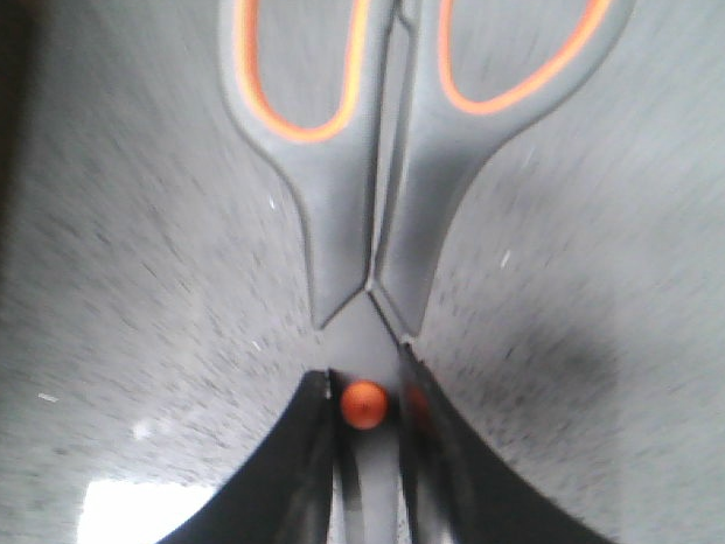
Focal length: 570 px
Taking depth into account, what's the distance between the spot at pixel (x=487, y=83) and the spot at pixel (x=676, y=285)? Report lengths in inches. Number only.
5.4
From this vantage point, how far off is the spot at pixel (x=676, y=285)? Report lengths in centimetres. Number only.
28.3
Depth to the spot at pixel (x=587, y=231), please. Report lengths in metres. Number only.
0.287
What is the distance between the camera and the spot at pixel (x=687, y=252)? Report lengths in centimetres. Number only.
28.7
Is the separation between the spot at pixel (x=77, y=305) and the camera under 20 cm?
no
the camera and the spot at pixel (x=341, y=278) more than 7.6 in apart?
no
